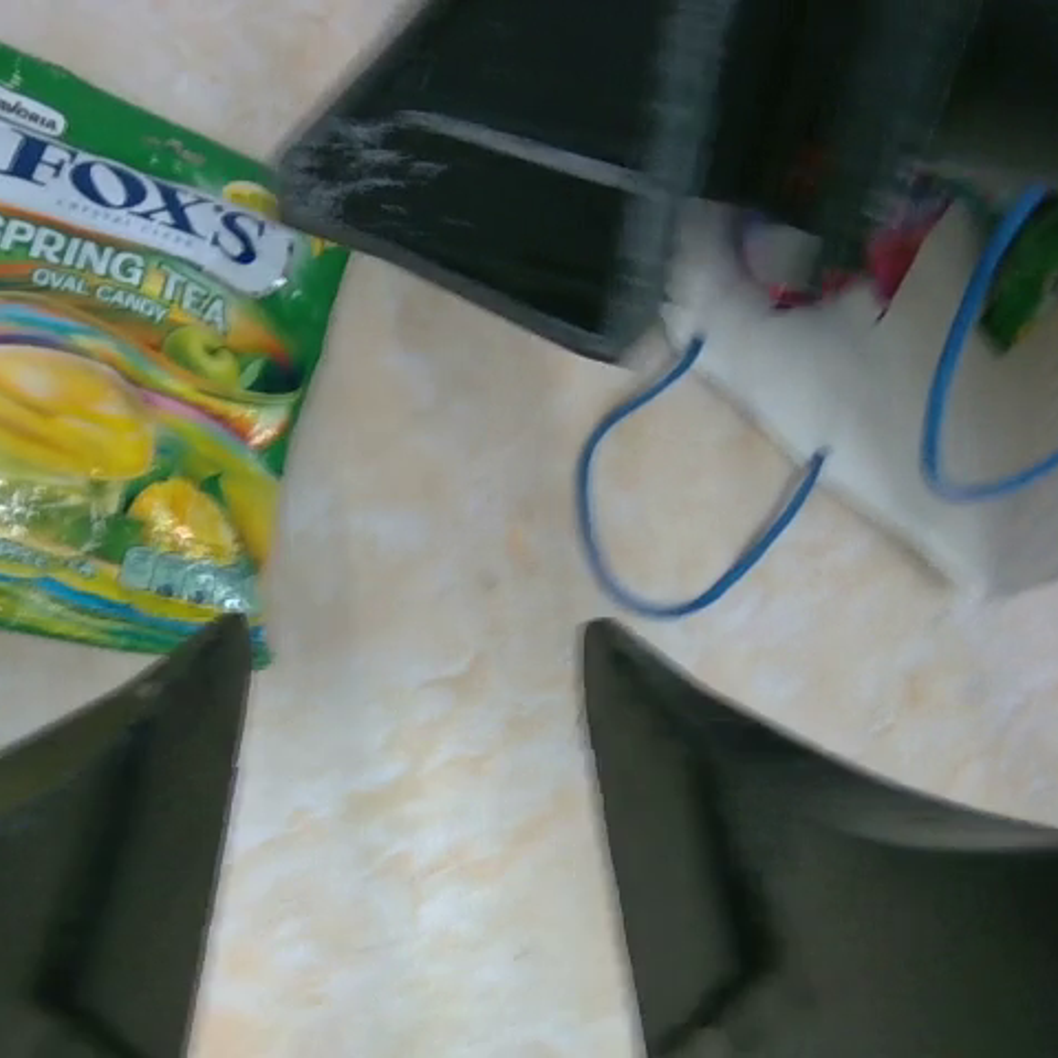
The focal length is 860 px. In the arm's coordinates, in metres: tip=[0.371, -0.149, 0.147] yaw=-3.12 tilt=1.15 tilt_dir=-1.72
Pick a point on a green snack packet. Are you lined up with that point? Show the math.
Green snack packet: at (78, 347)
Spot straight below the gripper: (274, 688)
Gap right in the image ≈ -0.065 m
Gap up in the image ≈ 0.084 m
Image right, in the arm's axes = (cos(yaw), sin(yaw)) = (cos(-3.12), sin(-3.12)) = (-1.000, -0.022)
Image up, in the arm's axes = (-sin(yaw), cos(yaw)) = (0.022, -1.000)
Move = gap right × image right + gap up × image up = -0.065 × (-1.000, -0.022) + 0.084 × (0.022, -1.000) = (0.067, -0.083) m
Target = tip + move = (0.371, -0.149) + (0.067, -0.083) = (0.438, -0.232) m
Length of the move = √(0.067² + (-0.083)²) = 0.107 m
Lined up (within 0.02 m)? 0.107 ≥ 0.02, so no
